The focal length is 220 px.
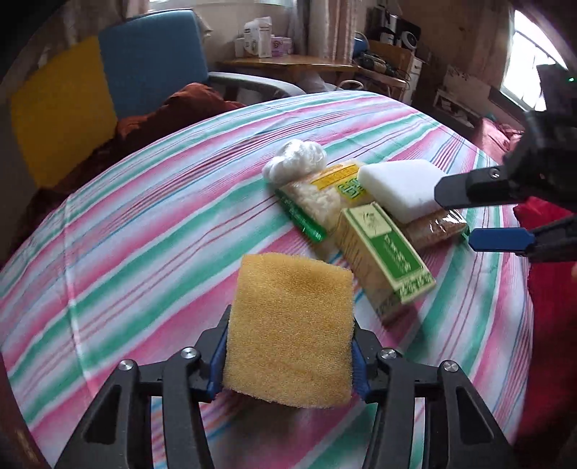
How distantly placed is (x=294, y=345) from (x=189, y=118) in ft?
1.245

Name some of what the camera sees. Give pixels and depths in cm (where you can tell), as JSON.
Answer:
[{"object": "rust-brown cloth", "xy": [188, 105], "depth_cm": 28.8}, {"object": "crumpled clear plastic bag", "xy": [294, 161]}]

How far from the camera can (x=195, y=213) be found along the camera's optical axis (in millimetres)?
171

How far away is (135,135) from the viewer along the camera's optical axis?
0.333 m

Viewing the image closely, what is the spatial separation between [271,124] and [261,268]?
25.4cm

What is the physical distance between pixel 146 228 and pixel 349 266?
165 mm

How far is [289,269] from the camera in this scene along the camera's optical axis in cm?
10.4

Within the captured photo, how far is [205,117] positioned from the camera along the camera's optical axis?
0.997 ft

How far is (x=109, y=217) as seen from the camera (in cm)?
16.6

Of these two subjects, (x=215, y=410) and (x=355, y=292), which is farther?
(x=355, y=292)

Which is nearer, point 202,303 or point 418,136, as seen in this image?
point 202,303

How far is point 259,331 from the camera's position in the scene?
0.088 m

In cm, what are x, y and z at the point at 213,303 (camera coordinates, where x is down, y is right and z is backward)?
(3.2, -4.5, -12.8)

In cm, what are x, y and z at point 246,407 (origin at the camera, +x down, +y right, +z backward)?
(8.1, -2.1, -9.3)

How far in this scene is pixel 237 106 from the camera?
0.337 metres

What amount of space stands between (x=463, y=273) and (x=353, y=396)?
13.9cm

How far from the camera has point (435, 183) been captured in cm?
15.2

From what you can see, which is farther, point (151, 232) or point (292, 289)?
point (151, 232)
